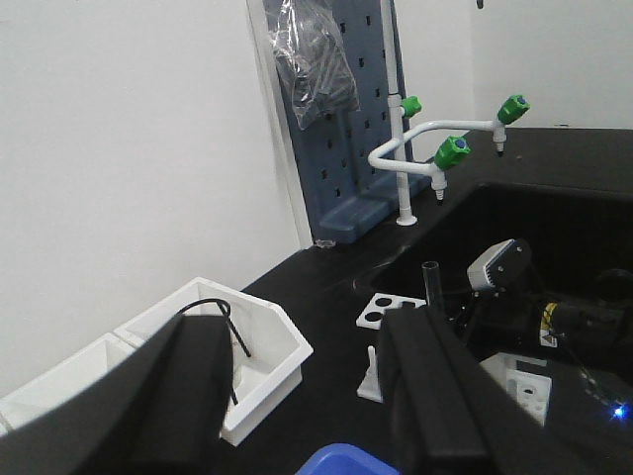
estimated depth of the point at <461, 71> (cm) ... 150.8
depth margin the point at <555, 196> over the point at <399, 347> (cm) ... 98.3
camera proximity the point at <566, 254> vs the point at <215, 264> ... point at <215, 264>
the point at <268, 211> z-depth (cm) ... 98.1
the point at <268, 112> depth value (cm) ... 94.4
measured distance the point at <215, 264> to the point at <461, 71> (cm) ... 103.5
